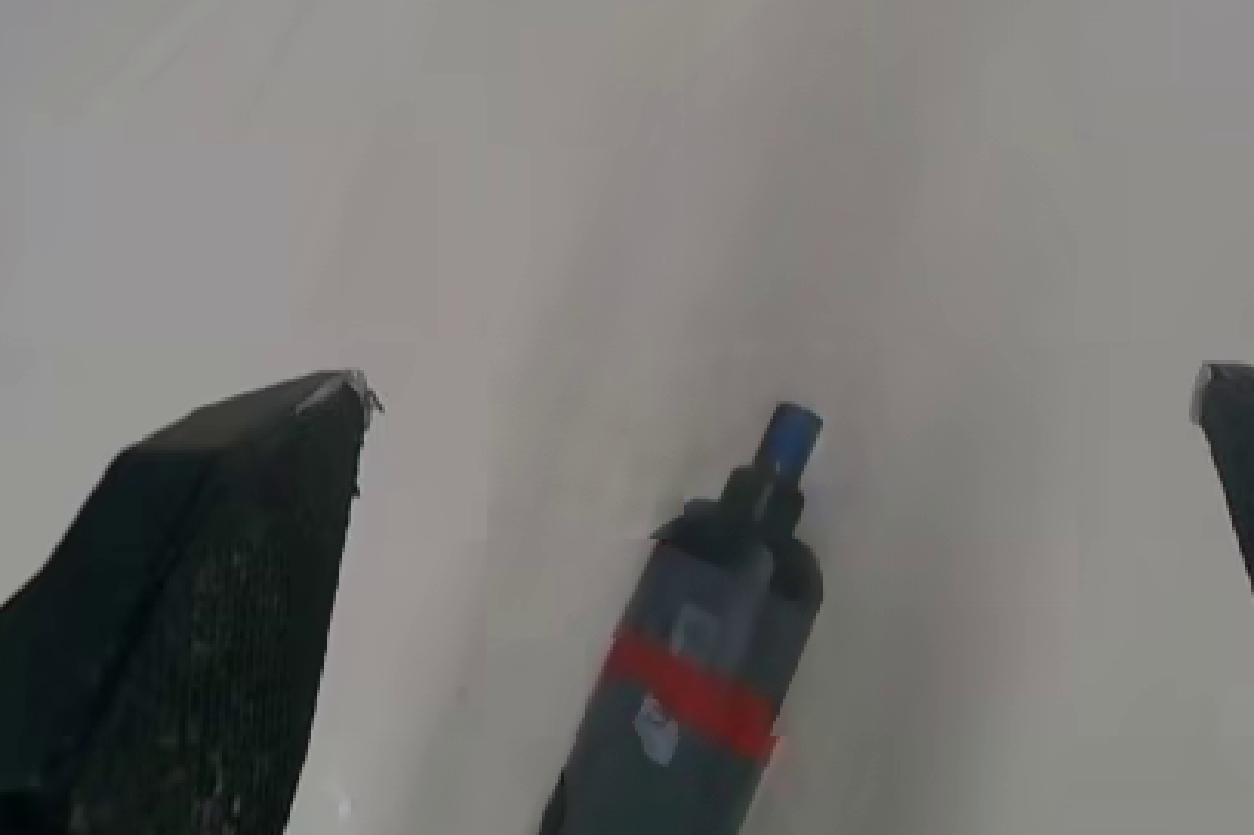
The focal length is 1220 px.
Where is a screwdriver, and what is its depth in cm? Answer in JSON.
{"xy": [676, 774], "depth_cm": 20.6}
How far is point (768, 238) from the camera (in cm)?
27.4
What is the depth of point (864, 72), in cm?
28.6
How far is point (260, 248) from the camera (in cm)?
29.7
